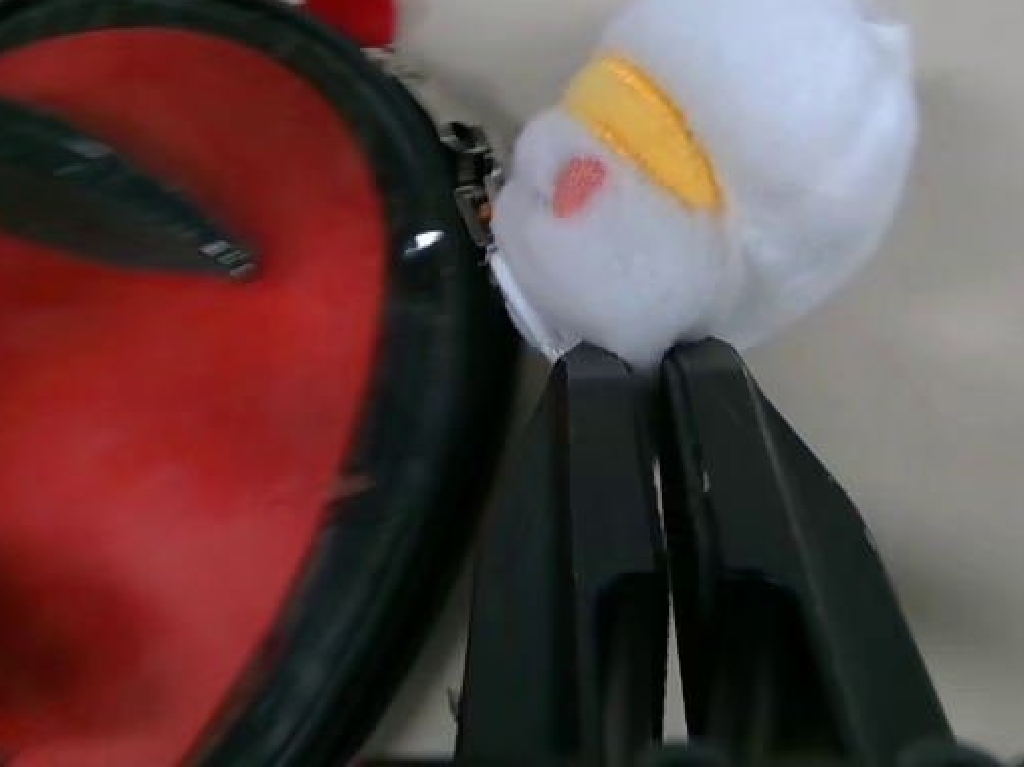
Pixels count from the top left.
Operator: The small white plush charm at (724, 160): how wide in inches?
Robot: About 2 in.
